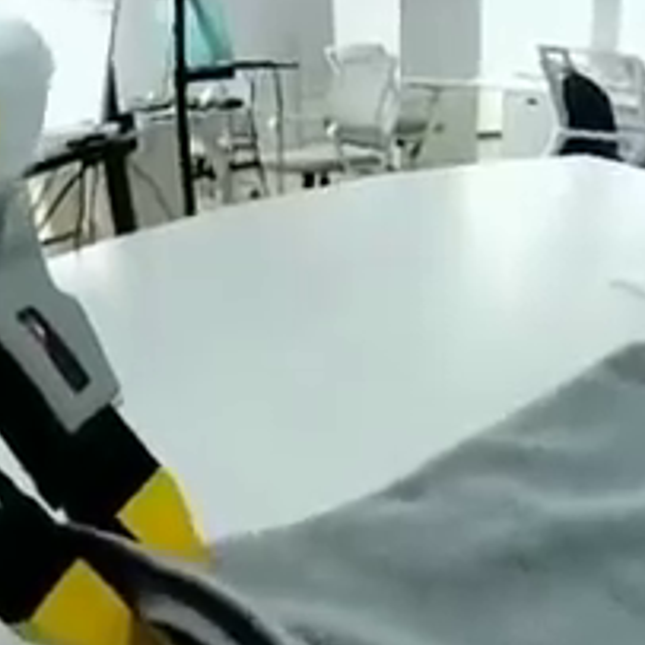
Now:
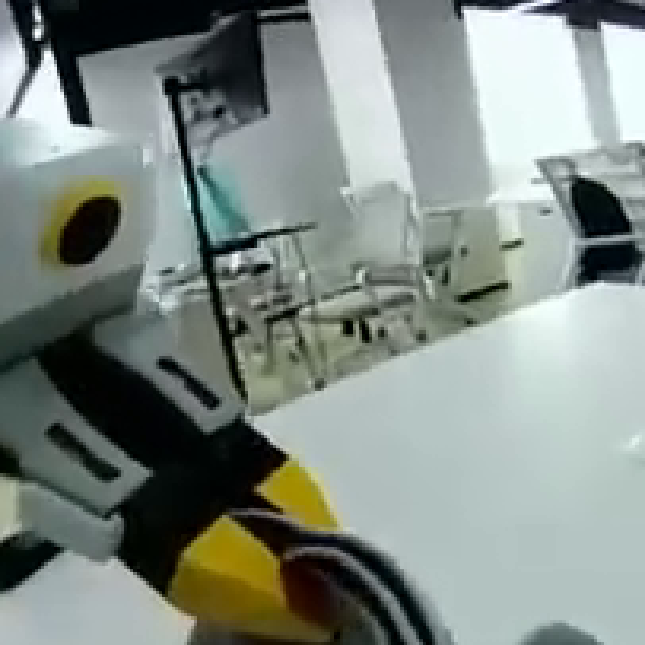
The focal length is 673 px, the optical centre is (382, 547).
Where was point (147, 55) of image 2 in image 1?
out of view
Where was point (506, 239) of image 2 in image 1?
[483, 128]
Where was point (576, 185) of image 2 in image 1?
[570, 79]
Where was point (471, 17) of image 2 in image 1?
out of view
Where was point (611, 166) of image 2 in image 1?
[608, 72]
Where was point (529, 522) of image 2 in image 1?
[513, 323]
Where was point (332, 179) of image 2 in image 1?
[318, 35]
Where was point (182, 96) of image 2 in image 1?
out of view
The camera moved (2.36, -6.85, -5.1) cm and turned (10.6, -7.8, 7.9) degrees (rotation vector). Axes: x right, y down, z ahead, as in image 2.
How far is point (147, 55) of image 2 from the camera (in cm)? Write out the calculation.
Same point in image 1: out of view, so can't triangulate
Estimated depth ≈ 380.6 cm
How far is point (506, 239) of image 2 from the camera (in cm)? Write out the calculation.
Same point in image 1: (483, 128)
Lens distortion: too large to triangulate
Estimated depth ≈ 425.8 cm
